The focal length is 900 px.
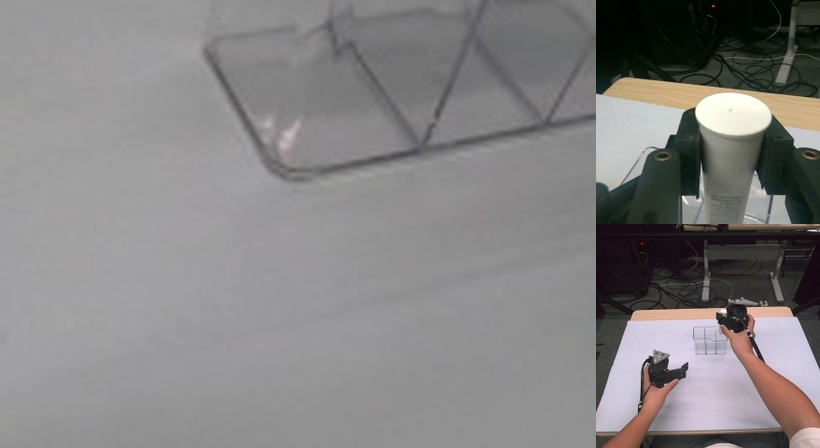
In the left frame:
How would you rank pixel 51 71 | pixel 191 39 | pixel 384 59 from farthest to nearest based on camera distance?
pixel 191 39, pixel 51 71, pixel 384 59

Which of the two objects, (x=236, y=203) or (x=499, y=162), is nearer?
(x=236, y=203)

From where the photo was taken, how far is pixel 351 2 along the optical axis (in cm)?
19.1

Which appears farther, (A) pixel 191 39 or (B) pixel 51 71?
(A) pixel 191 39

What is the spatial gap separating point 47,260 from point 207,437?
0.185 feet

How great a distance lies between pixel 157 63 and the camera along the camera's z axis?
0.25 meters

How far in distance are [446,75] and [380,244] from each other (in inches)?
1.74

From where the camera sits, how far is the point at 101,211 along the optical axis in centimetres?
21.2

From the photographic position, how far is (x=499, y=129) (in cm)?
25.3

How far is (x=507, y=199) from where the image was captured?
0.795 feet

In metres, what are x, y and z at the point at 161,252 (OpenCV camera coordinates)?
(-0.032, 0.007, 0.208)

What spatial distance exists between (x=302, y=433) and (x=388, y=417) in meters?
0.02

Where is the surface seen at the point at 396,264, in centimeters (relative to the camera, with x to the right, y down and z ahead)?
(2.4, 1.0, 21.9)

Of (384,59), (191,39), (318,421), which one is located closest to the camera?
(318,421)

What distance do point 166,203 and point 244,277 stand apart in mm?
29

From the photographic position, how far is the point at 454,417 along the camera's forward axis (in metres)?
0.19

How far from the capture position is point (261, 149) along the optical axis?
0.24 metres

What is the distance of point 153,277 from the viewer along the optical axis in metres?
0.20

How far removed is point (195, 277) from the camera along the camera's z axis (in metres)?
0.20

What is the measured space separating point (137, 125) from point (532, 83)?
0.10 m

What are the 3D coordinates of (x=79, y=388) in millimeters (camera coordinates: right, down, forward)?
(-45, 34, 181)

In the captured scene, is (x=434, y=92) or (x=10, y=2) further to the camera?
(x=10, y=2)
